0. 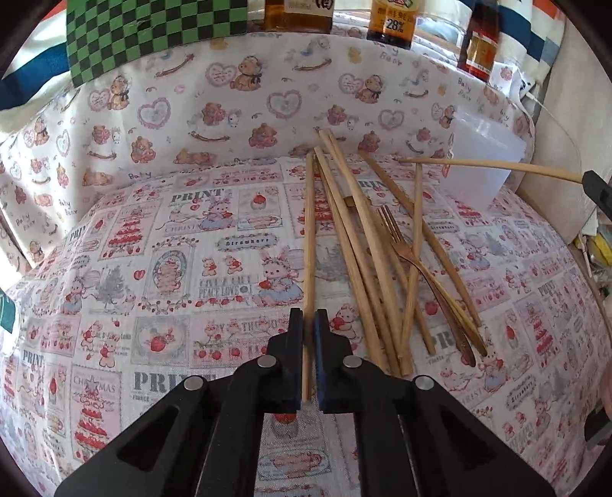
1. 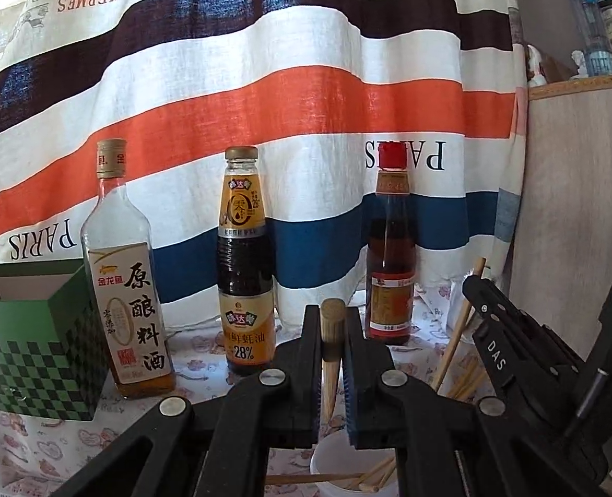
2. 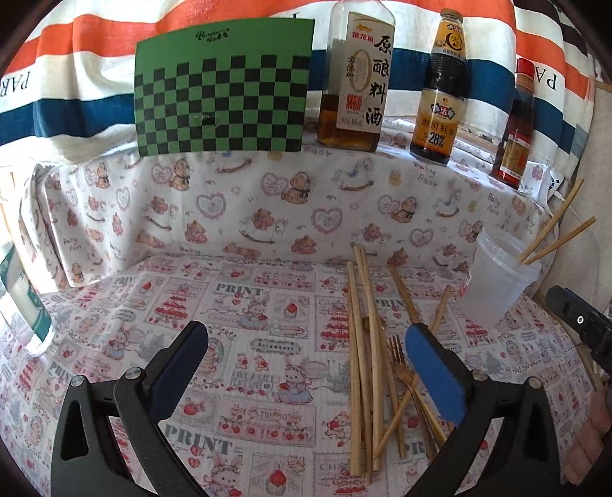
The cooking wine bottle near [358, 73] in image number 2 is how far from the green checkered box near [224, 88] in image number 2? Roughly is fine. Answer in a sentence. The straight-line distance between the green checkered box near [224, 88] in image number 2 and the cooking wine bottle near [358, 73] in image number 2 is 0.13m.
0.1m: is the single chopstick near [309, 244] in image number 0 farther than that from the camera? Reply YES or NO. YES
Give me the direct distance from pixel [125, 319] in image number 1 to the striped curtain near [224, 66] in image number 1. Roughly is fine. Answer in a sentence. A string stretched from pixel [125, 319] in image number 1 to the striped curtain near [224, 66] in image number 1 would measure 0.27m.
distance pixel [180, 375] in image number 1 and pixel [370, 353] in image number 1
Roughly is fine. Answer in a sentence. Measured point to point, pixel [180, 375] in image number 1 and pixel [370, 353] in image number 1 are 0.31m apart.
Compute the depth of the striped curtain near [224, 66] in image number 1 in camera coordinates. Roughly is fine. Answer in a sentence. The striped curtain near [224, 66] in image number 1 is at a depth of 0.29m.
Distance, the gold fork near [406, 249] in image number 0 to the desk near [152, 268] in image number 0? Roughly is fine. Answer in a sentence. The direct distance between the gold fork near [406, 249] in image number 0 and the desk near [152, 268] in image number 0 works out to 0.19m.
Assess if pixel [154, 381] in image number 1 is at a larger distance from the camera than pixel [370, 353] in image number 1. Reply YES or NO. YES
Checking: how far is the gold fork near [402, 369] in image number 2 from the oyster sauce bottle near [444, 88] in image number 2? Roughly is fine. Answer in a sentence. The oyster sauce bottle near [444, 88] in image number 2 lies at a distance from the gold fork near [402, 369] in image number 2 of about 0.32m.
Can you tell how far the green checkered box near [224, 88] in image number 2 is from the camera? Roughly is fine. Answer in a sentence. From the lens, the green checkered box near [224, 88] in image number 2 is about 0.16m away.
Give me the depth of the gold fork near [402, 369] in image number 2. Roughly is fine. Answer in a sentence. The camera is separated from the gold fork near [402, 369] in image number 2 by 0.18m.
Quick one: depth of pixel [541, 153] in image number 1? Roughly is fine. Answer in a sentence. Seen from the camera, pixel [541, 153] in image number 1 lies at a depth of 0.31m.
